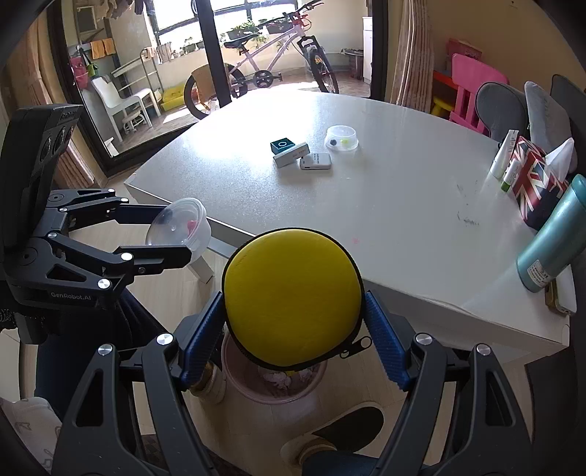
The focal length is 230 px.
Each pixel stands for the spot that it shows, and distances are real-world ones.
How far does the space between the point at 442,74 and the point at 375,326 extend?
1512 mm

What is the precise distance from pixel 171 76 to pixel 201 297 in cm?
297.5

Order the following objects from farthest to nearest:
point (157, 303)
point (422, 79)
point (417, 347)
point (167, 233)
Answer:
point (422, 79) → point (157, 303) → point (167, 233) → point (417, 347)

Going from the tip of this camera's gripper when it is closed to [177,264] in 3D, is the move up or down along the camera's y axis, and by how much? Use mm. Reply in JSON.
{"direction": "up", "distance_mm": 18}

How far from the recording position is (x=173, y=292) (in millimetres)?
731

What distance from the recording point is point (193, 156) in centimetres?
40.7

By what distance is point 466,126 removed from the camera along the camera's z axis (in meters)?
0.810

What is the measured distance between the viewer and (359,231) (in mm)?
253

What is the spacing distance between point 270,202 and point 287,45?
1.667 metres

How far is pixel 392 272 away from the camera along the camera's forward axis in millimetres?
216

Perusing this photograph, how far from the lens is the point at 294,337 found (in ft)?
0.315

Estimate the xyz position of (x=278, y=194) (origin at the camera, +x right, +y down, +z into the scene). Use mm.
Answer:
(-20, -59, 304)

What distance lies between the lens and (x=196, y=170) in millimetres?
370

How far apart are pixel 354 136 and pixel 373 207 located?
156 millimetres

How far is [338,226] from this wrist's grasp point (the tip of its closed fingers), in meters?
0.149

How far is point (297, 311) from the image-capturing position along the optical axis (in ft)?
0.333

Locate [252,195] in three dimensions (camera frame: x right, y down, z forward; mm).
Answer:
(-57, -59, 308)

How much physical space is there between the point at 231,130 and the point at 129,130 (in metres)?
2.636

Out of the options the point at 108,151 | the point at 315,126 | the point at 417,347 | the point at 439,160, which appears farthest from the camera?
the point at 108,151

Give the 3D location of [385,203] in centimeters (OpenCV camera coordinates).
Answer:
(12.1, -4.5, 27.6)

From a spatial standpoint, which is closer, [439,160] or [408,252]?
[408,252]

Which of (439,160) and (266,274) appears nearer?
(266,274)

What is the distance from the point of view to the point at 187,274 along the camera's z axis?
0.772m

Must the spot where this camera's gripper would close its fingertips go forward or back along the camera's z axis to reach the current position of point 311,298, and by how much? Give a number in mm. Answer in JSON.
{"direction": "back", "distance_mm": 25}

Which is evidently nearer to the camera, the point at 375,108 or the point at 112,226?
the point at 375,108

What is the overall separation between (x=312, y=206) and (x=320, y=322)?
201 mm

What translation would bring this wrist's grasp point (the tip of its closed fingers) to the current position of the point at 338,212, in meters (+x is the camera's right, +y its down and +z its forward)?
(0.055, -0.067, 0.144)
